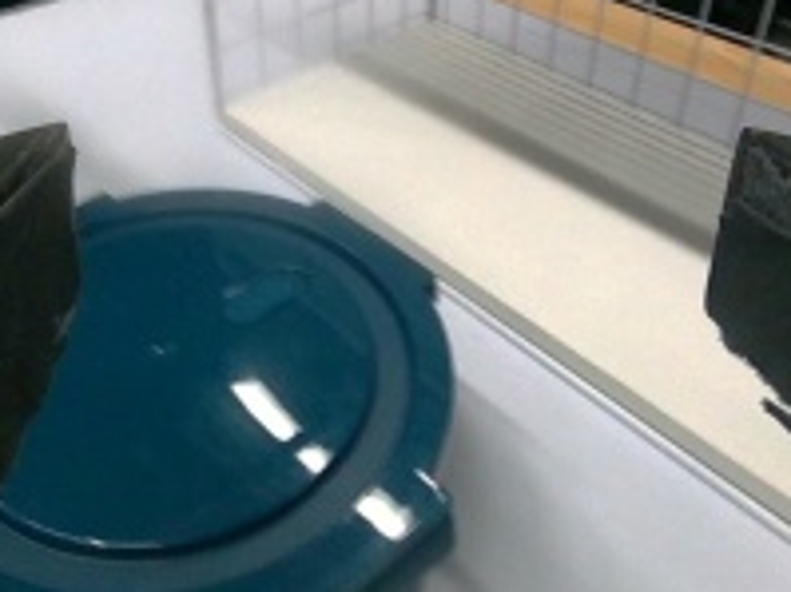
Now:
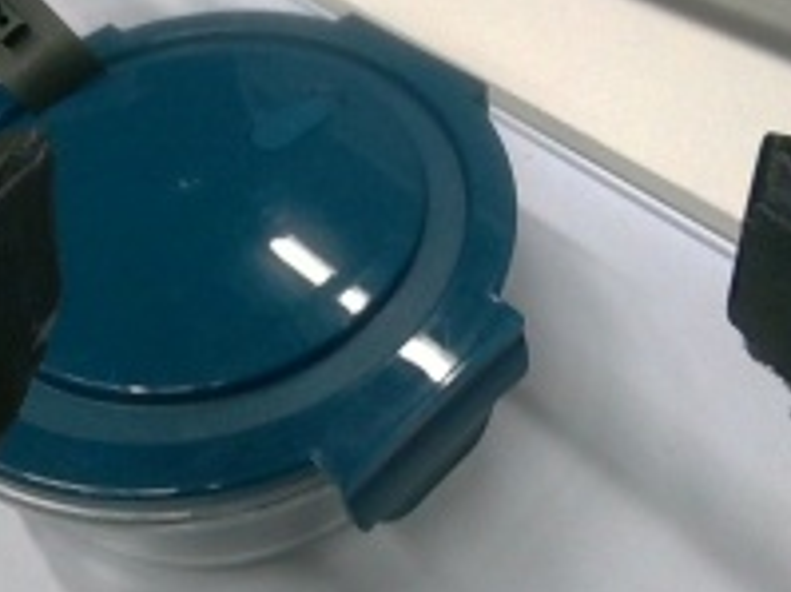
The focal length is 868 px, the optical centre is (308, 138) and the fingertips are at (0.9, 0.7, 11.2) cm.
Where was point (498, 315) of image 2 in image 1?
[430, 495]
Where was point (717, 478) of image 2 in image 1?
out of view
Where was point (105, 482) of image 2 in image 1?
out of view
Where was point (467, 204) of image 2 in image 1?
[410, 387]
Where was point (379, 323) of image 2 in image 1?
[327, 491]
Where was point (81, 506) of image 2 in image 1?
out of view
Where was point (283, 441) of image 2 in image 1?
out of view
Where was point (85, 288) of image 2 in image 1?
[61, 441]
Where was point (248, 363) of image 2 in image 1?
[203, 522]
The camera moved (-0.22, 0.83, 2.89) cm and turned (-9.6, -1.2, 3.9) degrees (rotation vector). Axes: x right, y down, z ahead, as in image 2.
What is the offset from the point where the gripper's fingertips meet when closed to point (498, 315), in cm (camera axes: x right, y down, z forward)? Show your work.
Match in image 1: (430, 495)
Lens distortion: small
With the camera's turn undone = (430, 495) rotated by (9.6, 1.2, -3.9) degrees = (460, 326)
Disparity in x = 460 - 498 = -38 px
Pixels from centre = 460 - 308 = 152 px
Depth = (focal length × move right - pixels from centre × move ahead) / disparity = (868 × (-0.22) - 152 × 2.89) / (-38) = (-190.96 - 439.28) / (-38) = -630.24 / (-38) = 16.6 cm
Right of the camera = (x - centre x) × depth / focal length = (498 - 308) × 16.6 / 868 = 3.6 cm
Down from the camera = (y - centre y) × depth / focal length = (315 - 138) × 16.6 / 868 = 3.4 cm
Offset = (right, down, depth) - fingertips = (3.6, 3.4, 16.6) - (0.9, 0.7, 11.2) = (2.7, 2.7, 5.4) cm
Between the fingers? no
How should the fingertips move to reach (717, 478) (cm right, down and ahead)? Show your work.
Match in image 1: out of view, so can't triangulate
Depth by eye ≈ 20.7 cm
Right of the camera = (x - centre x) × depth / focal length = (717 - 308) × 20.7 / 868 = 9.8 cm
Down from the camera = (y - centre y) × depth / focal length = (478 - 138) × 20.7 / 868 = 8.1 cm
Offset = (right, down, depth) - fingertips = (9.8, 8.1, 20.7) - (0.9, 0.7, 11.2) = (8.9, 7.4, 9.5) cm
Between the fingers? no
